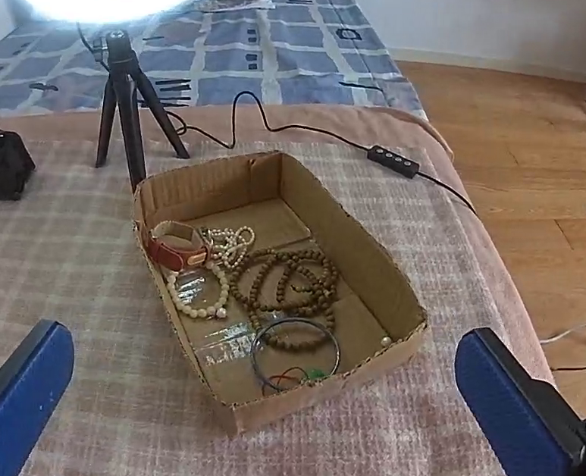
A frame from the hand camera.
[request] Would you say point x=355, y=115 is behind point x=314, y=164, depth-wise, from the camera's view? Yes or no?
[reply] yes
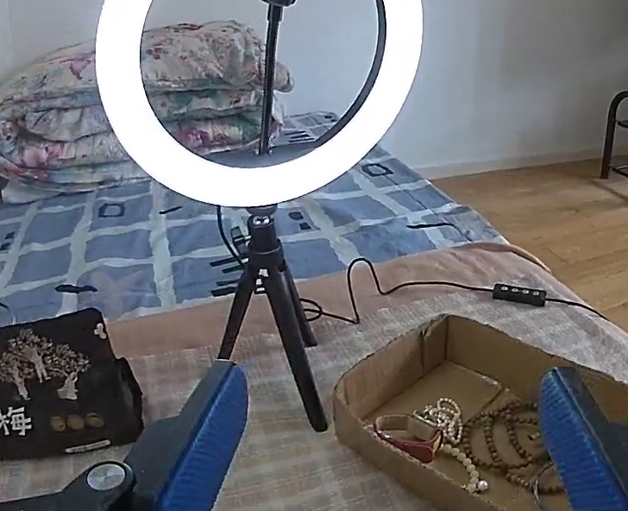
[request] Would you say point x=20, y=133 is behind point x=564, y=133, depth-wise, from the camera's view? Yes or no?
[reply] no
